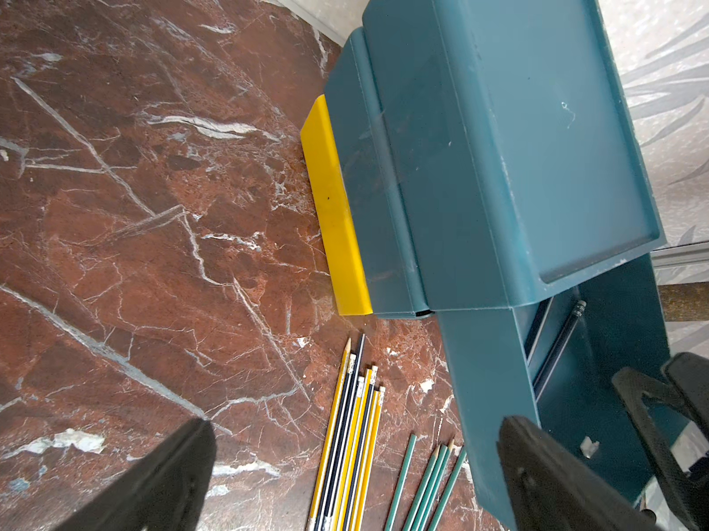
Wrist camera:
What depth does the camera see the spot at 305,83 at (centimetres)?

36.7 cm

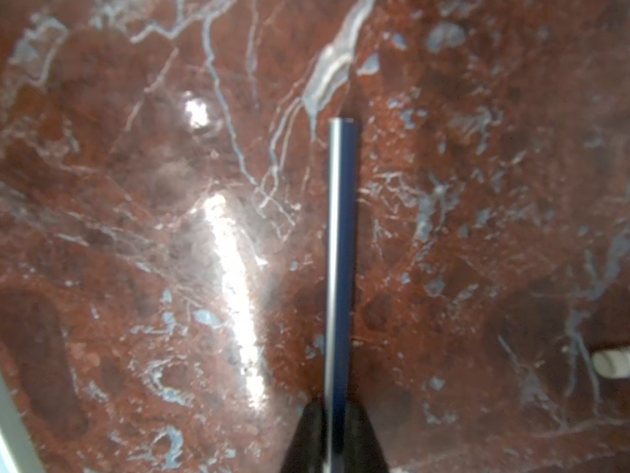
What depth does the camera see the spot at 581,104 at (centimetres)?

7.1 cm

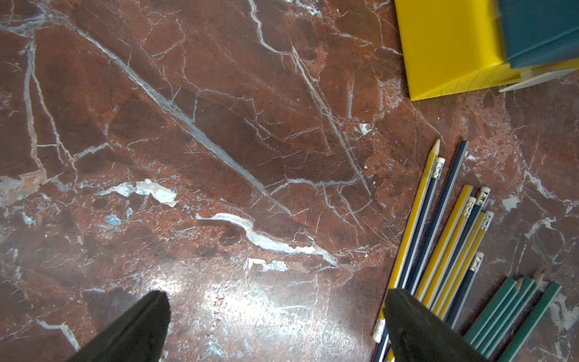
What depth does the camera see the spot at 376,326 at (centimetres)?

21.3 cm

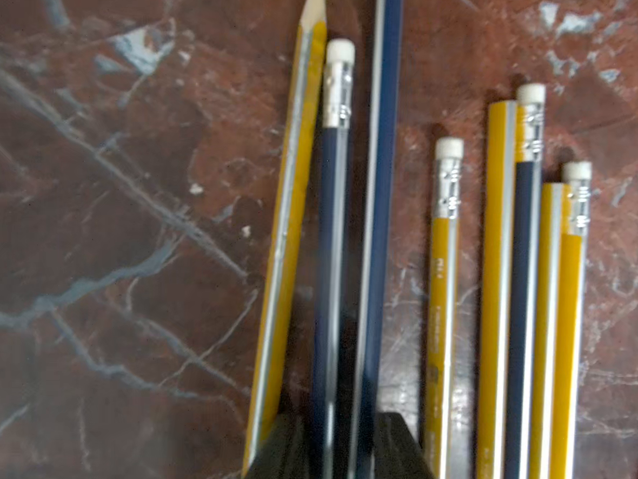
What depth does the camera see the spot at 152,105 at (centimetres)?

8.9 cm

